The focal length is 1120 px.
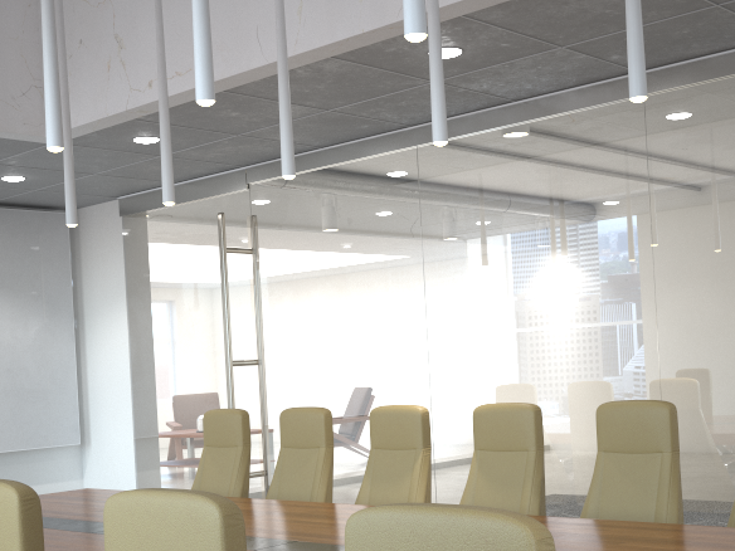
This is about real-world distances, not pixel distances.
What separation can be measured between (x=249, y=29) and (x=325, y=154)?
2.65 meters

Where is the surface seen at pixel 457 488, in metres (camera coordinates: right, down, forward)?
(0.69, 1.64, 8.49)

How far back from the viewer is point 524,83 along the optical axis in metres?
7.66

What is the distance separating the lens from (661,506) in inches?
208

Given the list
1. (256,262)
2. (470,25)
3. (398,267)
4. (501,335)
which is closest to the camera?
(470,25)

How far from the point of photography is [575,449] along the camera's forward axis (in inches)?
306

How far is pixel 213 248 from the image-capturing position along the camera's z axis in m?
10.6

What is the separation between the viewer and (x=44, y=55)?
15.7 ft

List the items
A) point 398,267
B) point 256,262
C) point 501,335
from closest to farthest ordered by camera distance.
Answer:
point 501,335
point 398,267
point 256,262

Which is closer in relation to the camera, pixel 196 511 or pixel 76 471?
pixel 196 511

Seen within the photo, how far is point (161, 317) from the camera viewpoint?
11088 millimetres

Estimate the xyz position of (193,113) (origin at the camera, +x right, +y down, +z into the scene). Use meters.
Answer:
(-1.23, -1.14, 8.06)

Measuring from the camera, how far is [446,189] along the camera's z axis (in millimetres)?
8649

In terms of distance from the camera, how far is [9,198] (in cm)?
1126

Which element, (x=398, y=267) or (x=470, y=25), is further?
(x=398, y=267)

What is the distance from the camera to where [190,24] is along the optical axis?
733 centimetres

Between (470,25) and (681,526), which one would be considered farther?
(470,25)

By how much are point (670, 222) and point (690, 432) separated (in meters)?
1.39

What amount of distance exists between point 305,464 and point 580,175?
2785mm

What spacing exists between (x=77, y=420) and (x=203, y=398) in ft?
6.51

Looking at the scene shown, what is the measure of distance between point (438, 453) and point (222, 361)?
2.70m

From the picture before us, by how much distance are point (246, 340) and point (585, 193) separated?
377cm

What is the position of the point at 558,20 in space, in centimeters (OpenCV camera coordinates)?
(106, -141, 627)
